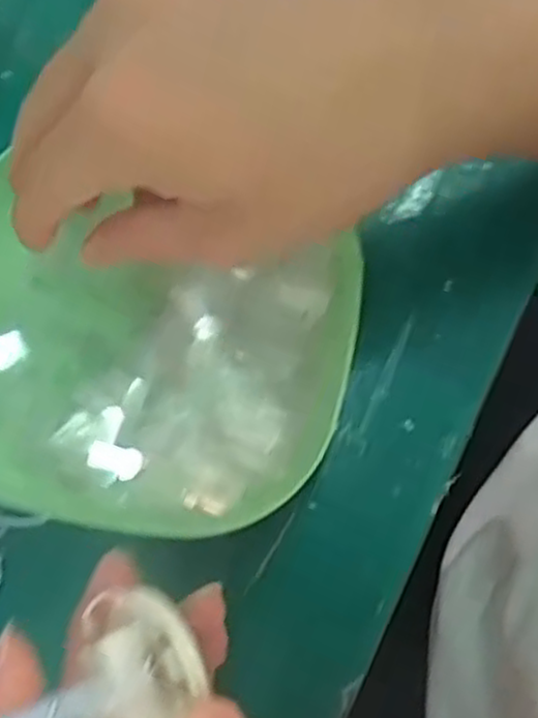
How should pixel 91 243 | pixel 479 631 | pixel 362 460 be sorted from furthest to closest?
pixel 479 631 → pixel 362 460 → pixel 91 243

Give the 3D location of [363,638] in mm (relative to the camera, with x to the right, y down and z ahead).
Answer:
(32, 96, 266)

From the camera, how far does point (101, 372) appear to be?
0.29m

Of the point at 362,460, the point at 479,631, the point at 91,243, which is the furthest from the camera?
the point at 479,631

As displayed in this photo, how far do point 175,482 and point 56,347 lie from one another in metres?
0.07

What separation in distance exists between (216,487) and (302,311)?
0.07 metres

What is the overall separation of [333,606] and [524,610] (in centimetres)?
13.6

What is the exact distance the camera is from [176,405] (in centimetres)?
27.8

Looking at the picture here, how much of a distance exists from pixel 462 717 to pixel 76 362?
280mm

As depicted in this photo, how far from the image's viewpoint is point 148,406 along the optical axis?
0.913ft

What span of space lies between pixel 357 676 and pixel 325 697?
0.042 feet

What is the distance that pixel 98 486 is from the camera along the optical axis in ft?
0.88

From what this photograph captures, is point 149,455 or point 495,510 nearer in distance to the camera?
point 149,455

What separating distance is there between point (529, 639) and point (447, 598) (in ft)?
0.30

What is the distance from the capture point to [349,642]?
0.27m

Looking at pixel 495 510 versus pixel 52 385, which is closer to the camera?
pixel 52 385

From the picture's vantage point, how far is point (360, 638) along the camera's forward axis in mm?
266

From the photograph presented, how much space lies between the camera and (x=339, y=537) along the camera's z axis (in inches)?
10.83

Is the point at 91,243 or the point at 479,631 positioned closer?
the point at 91,243

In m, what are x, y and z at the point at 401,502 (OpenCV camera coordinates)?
(0.047, 0.052, 0.281)

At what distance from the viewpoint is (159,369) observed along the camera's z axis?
0.28 meters

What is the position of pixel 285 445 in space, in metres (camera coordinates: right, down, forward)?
(0.005, 0.030, 0.272)

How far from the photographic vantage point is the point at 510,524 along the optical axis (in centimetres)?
41.0
